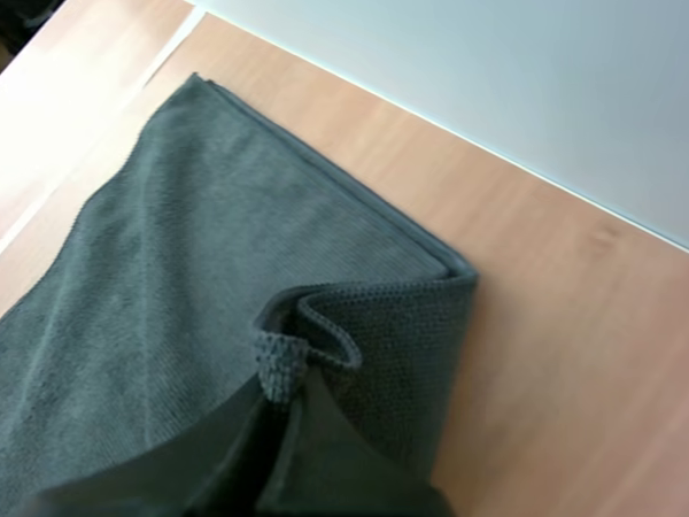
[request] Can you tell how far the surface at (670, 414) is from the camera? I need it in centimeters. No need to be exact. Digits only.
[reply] 14
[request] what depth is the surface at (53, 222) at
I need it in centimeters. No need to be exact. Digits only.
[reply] 33
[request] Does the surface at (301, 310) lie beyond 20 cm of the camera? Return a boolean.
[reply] false
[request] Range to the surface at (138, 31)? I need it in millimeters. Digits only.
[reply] 378
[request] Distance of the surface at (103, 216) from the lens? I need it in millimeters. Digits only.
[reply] 297
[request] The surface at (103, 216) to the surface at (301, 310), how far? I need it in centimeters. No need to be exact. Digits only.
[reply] 22
